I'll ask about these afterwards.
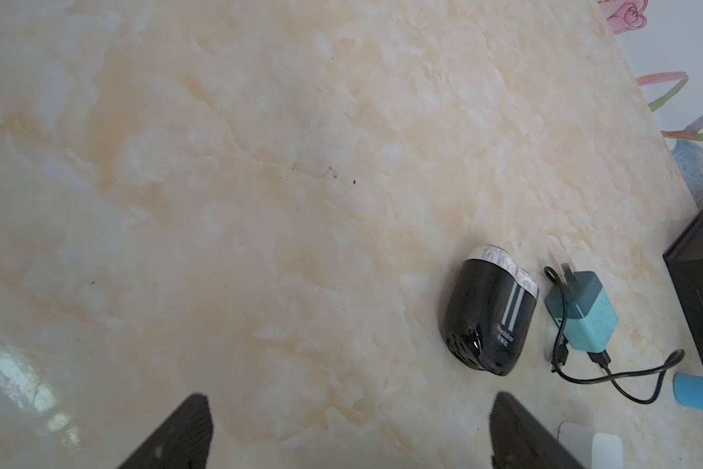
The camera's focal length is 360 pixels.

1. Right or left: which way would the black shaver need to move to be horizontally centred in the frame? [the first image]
left
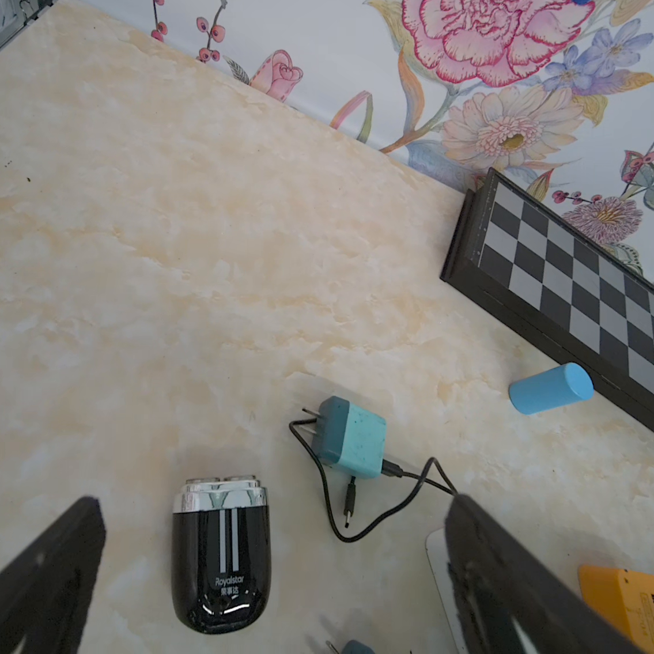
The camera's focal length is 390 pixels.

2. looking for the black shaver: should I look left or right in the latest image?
left
